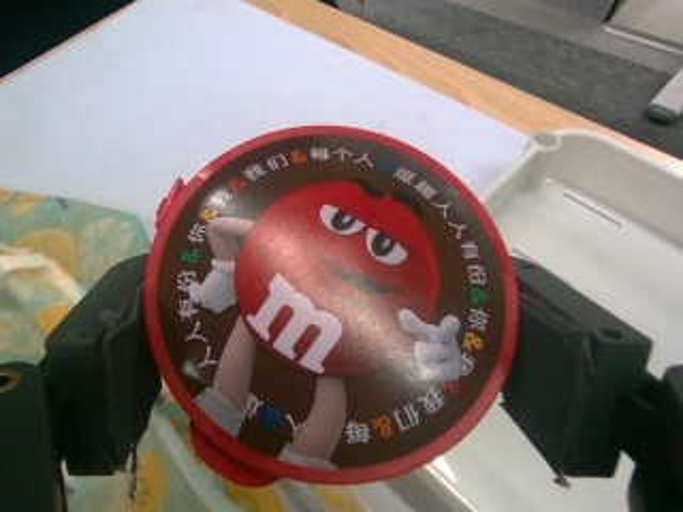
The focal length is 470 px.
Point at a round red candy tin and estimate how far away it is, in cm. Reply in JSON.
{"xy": [329, 289], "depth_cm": 7.9}
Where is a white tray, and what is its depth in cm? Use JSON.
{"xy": [602, 216], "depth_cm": 26.7}
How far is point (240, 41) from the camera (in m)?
0.398
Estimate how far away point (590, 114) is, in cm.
111.2
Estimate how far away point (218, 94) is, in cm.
36.4
